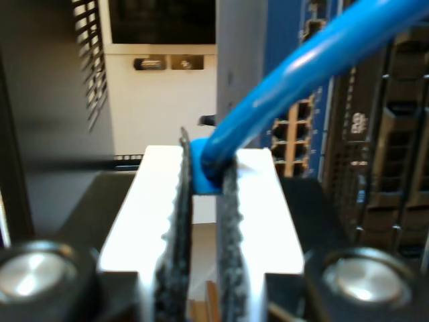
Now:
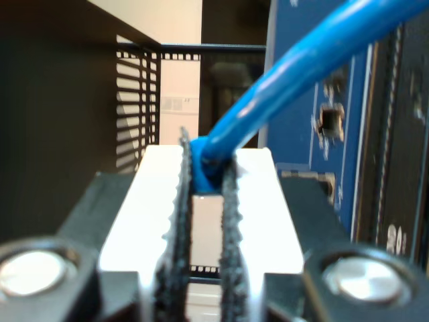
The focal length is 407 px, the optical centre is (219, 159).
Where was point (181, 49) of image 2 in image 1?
out of view
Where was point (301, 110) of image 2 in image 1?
[284, 34]
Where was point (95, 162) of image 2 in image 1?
[61, 77]
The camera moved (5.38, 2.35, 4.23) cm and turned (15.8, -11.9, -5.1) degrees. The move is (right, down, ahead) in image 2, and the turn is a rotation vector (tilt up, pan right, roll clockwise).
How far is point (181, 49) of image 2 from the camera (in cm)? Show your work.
In image 1: out of view, so can't triangulate
Depth by eye ≈ 88.4 cm
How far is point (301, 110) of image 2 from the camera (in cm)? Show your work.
In image 1: (284, 34)
Lens distortion: small
With the camera's turn undone = (284, 34) rotated by (-15.8, 11.9, 5.1) degrees = (377, 157)
Disparity in x = 377 − 301 = 76 px
Pixels from centre = 377 − 219 = 158 px
Depth = (focal length × move right − pixels from centre × move ahead) ÷ disparity = (407 × 5.38 − 158 × 4.23) ÷ 76 = (2189.66 − 668.34) ÷ 76 = 1521.32 ÷ 76 = 20.0 cm
